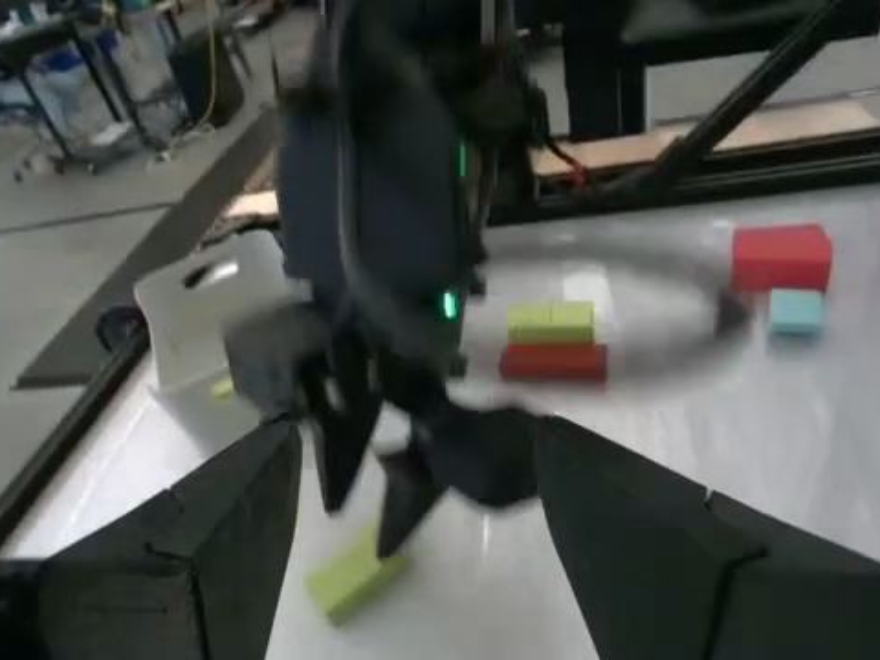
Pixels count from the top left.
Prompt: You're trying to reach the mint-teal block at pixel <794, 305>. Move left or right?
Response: right

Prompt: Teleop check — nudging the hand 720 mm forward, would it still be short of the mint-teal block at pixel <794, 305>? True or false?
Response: false

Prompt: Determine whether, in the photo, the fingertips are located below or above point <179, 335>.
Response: below

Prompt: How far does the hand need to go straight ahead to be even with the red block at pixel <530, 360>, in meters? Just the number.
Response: 0.31

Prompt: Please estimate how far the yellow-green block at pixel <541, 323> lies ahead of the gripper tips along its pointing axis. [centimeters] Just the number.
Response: 32

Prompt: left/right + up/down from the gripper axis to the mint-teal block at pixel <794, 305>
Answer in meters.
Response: right: 0.28, down: 0.06

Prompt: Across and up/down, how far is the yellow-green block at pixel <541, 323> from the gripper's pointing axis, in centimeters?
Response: right: 12, down: 9

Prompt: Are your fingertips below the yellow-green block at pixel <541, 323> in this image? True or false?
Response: true

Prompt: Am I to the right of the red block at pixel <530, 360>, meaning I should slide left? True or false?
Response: false

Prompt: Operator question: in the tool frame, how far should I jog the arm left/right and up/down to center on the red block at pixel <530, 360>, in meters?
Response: right: 0.11, down: 0.11

